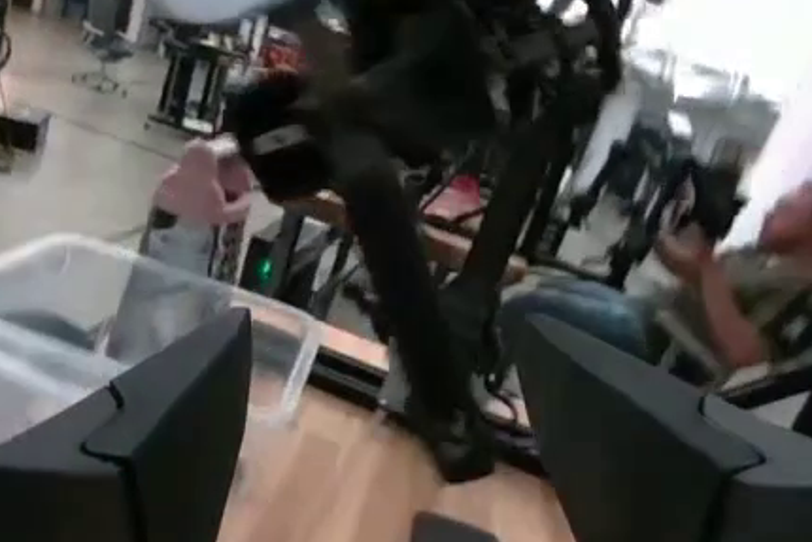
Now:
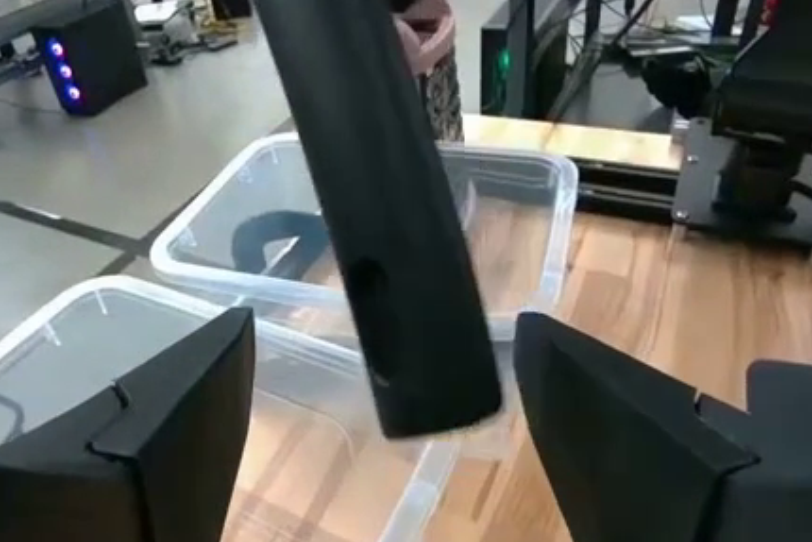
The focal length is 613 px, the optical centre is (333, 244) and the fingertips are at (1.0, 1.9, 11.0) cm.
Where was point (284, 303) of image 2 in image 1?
[68, 364]
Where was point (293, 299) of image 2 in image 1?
[77, 362]
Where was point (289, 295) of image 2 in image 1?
[74, 358]
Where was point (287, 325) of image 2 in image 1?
[72, 382]
